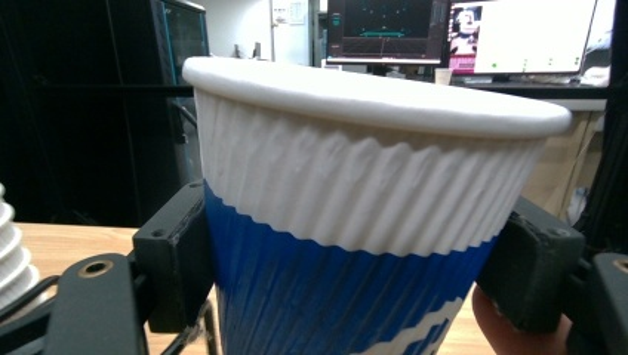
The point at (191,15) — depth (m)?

~1.707 m

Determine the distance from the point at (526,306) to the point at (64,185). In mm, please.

~1583 mm

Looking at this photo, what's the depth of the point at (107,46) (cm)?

~112.0 cm

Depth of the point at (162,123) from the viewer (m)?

~1.359 m

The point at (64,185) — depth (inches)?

~49.9 in

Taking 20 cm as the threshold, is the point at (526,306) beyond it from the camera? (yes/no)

no

